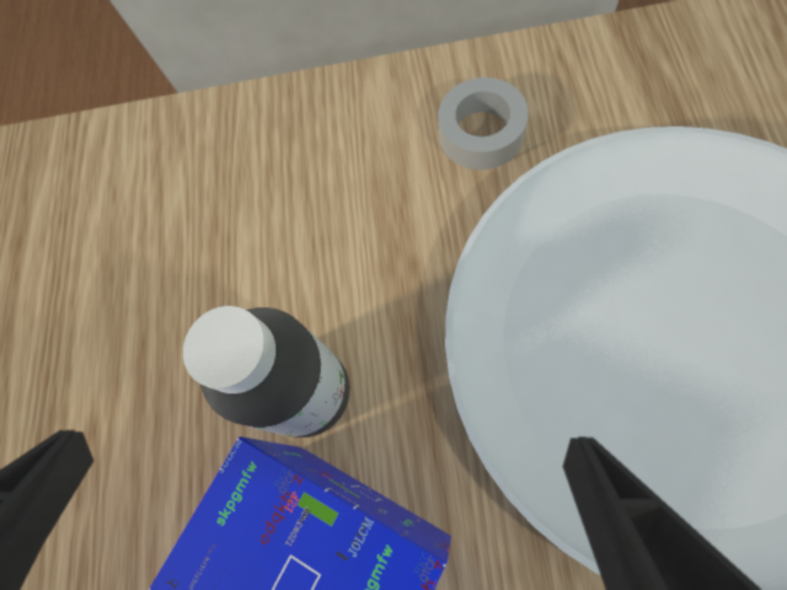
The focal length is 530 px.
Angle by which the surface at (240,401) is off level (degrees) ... 61°
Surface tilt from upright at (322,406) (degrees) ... 0°
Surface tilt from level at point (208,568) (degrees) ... 0°
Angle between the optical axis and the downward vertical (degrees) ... 20°
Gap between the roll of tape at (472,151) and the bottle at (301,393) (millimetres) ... 138 mm
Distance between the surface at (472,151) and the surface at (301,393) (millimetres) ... 174 mm
